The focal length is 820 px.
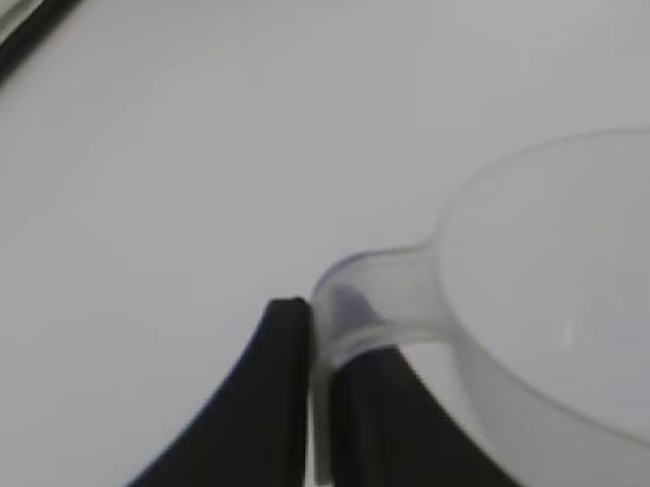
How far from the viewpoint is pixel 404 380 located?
0.098m

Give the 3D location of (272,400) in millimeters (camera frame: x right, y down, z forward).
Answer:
(-6, 17, 92)

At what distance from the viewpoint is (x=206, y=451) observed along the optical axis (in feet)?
0.269

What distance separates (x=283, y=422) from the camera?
8.8cm

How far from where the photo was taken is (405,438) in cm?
8.5

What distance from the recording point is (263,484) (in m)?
0.076

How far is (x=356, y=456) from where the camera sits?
8.3cm

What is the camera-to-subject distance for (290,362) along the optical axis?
0.328 feet

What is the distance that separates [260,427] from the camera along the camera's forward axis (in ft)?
0.284

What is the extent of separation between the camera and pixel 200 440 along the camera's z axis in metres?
0.084
